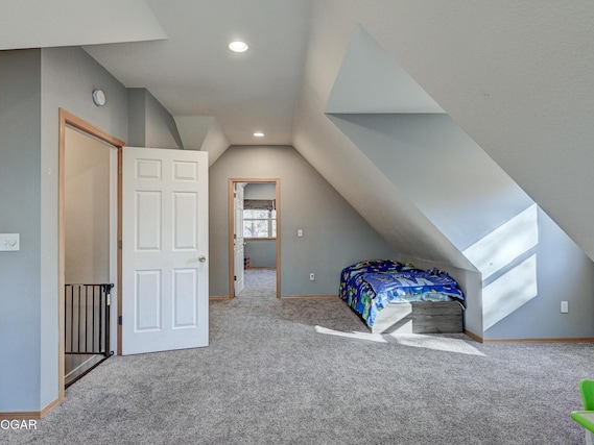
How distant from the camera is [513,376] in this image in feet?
8.58

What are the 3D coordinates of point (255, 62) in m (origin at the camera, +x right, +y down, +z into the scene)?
(-0.36, -1.37, 2.73)

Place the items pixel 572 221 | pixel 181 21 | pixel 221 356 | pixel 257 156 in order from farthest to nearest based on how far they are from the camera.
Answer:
1. pixel 257 156
2. pixel 221 356
3. pixel 181 21
4. pixel 572 221

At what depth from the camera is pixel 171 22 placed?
215cm

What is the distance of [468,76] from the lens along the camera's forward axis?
1333 millimetres

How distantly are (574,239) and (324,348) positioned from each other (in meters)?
2.32

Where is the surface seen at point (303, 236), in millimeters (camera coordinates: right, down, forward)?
(107, 238, 5655)

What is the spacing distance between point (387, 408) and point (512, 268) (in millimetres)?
2250

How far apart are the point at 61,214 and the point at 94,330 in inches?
61.8

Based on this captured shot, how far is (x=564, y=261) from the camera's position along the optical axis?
349 cm

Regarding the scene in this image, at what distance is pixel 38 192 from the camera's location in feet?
6.77

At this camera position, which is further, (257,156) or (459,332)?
(257,156)

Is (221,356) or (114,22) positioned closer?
(114,22)

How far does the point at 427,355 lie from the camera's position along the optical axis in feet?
10.0

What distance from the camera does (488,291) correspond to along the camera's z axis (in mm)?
3414

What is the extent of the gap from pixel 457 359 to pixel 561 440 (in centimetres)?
116

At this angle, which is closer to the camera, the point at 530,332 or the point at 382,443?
the point at 382,443

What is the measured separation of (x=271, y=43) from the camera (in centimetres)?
245

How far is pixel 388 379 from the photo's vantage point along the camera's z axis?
256 centimetres

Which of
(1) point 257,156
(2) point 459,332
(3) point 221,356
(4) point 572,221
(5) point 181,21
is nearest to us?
(4) point 572,221

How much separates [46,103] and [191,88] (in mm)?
1383

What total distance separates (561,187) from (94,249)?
3.65 m

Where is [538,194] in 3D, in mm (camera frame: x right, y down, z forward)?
(1146, -134, 1545)
